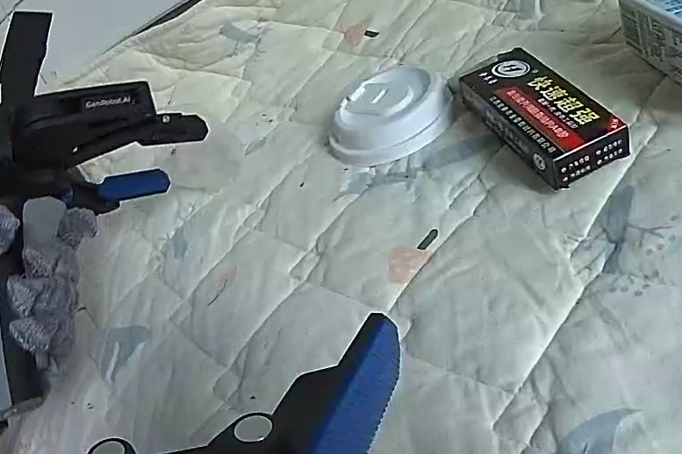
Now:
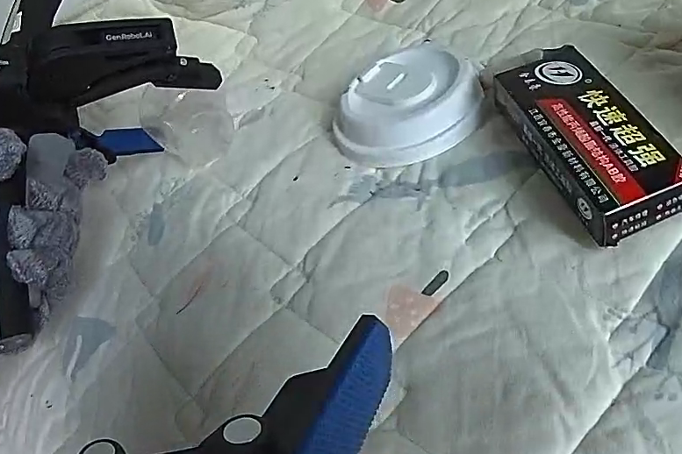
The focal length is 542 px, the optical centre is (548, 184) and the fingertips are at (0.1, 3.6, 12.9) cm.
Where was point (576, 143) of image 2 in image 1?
[527, 115]
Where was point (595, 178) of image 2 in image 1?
[544, 136]
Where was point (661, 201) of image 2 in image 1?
[598, 147]
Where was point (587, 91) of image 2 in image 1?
[534, 78]
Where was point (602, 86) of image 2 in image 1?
[546, 73]
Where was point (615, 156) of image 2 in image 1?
[559, 120]
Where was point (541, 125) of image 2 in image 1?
[499, 108]
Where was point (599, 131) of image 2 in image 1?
[545, 105]
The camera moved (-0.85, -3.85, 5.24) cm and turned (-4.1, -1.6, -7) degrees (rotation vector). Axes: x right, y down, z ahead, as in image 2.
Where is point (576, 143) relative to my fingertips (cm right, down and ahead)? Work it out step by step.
Same point in image 1: (527, 115)
Lens distortion: small
Without the rotation = (527, 115) rotated by (4.1, 1.6, 7) degrees = (553, 74)
Disparity in y = 74 − 143 = -69 px
Pixels from centre = 74 − 184 = -110 px
Depth = (focal length × move down − pixels from centre × move ahead) ÷ disparity = (542 × (-3.85) − (-110) × 5.24) ÷ (-69) = (-2086.7 − (-576.4)) ÷ (-69) = -1510.3 ÷ (-69) = 21.9 cm
Right of the camera = (x − centre x) × depth ÷ focal length = (576 − 548) × 21.9 ÷ 542 = 1.1 cm
Down from the camera = (y − centre y) × depth ÷ focal length = (143 − 184) × 21.9 ÷ 542 = -1.7 cm
Offset = (right, down, depth) − fingertips = (1.1, -1.7, 21.9) − (0.1, 3.6, 12.9) = (1.0, -5.3, 9.0) cm
Between the fingers? no
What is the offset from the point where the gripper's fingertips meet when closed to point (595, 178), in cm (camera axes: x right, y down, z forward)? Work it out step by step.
Same point in image 1: (544, 136)
Lens distortion: small
Without the rotation = (544, 136) rotated by (4.1, 1.6, 7) degrees = (567, 97)
Disparity in y = 97 − 178 = -81 px
Pixels from centre = 97 − 184 = -87 px
Depth = (focal length × move down − pixels from centre × move ahead) ÷ disparity = (542 × (-3.85) − (-87) × 5.24) ÷ (-81) = (-2086.7 − (-455.88)) ÷ (-81) = -1630.82 ÷ (-81) = 20.1 cm
Right of the camera = (x − centre x) × depth ÷ focal length = (595 − 548) × 20.1 ÷ 542 = 1.7 cm
Down from the camera = (y − centre y) × depth ÷ focal length = (178 − 184) × 20.1 ÷ 542 = -0.2 cm
Offset = (right, down, depth) − fingertips = (1.7, -0.2, 20.1) − (0.1, 3.6, 12.9) = (1.6, -3.8, 7.2) cm
Between the fingers? no
